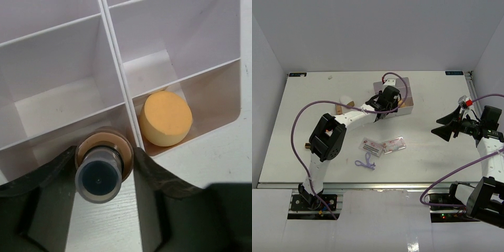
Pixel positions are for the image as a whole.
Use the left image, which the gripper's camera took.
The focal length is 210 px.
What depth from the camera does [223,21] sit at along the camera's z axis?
0.530 feet

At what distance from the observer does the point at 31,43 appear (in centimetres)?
11.7

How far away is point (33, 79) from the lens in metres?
0.17

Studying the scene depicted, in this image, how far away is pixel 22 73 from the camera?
0.487ft

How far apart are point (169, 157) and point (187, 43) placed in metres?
0.12

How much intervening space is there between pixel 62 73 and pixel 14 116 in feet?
0.21

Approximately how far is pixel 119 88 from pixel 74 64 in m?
0.06

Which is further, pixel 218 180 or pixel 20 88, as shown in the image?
pixel 218 180

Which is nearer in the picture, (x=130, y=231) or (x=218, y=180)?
(x=130, y=231)

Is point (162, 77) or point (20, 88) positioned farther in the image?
point (162, 77)

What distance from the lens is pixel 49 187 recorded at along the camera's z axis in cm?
8.1

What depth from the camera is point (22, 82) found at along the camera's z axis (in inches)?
6.44

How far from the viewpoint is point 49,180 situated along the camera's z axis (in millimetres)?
83

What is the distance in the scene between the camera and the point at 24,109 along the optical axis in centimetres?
21.0

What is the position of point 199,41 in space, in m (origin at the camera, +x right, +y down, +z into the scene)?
(0.067, -0.076, 0.191)

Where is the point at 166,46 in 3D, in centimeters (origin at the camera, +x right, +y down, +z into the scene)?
(4.4, -8.7, 23.0)

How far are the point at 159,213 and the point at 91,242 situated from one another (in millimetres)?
189
